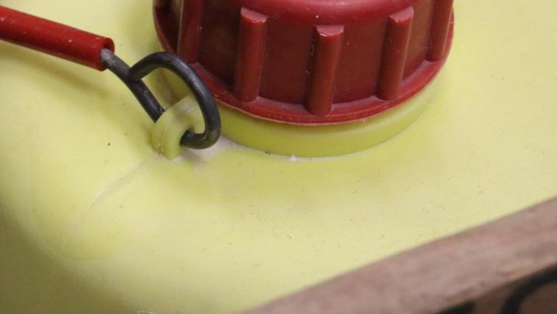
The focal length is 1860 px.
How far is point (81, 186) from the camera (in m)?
0.42
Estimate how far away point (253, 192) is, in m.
0.42
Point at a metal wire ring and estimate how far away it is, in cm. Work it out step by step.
Location: (152, 102)
Endpoints: (103, 49), (220, 130)
Span in pixels = √((220 − 103)² + (130 − 49)²) = 142 px
True span ≈ 3.2 cm
Distance from the camera = focal length × true span ÷ span in pixels = 1860 × 3.2 ÷ 142 = 41.9 cm
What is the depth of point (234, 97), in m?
0.42
